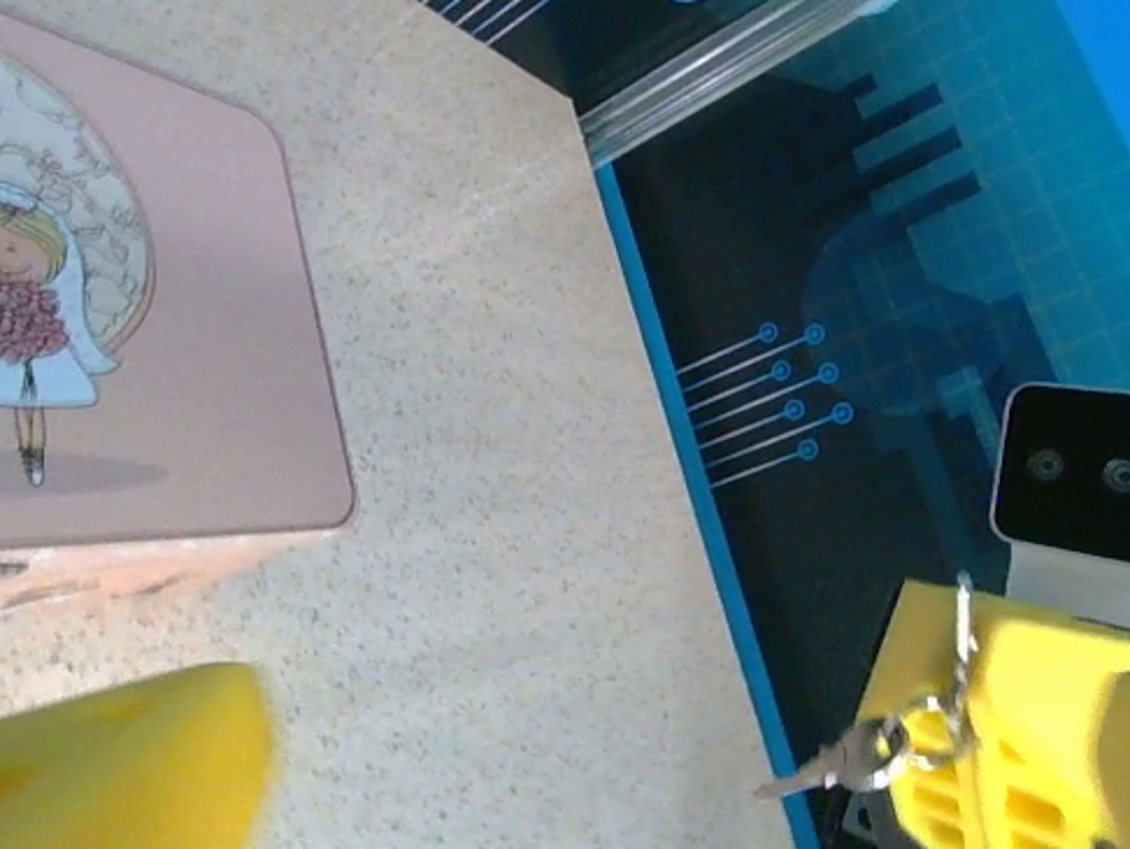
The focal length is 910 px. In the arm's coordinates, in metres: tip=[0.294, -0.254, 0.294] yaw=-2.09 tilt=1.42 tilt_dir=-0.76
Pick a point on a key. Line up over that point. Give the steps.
Key: at (866, 757)
Spot straight below the gripper: left of the picture
Error right in the picture: about 0.070 m
Error up in the picture: about 0.024 m
Picture right, in the arm's axes = (cos(yaw), sin(yaw)) = (cos(-2.09), sin(-2.09)) = (-0.496, -0.868)
Picture up, in the arm's axes = (-sin(yaw), cos(yaw)) = (0.868, -0.496)
Move = error right * picture right + error up * picture up = 0.070 * (-0.496, -0.868) + 0.024 * (0.868, -0.496) = (-0.014, -0.073) m
Goal = tip + move = (0.294, -0.254) + (-0.014, -0.073) = (0.280, -0.327) m
Length of the move = sqrt((-0.014)^2 + (-0.073)^2) = 0.074 m
Already lined up (within 0.02 m)? 0.074 >= 0.02, so no
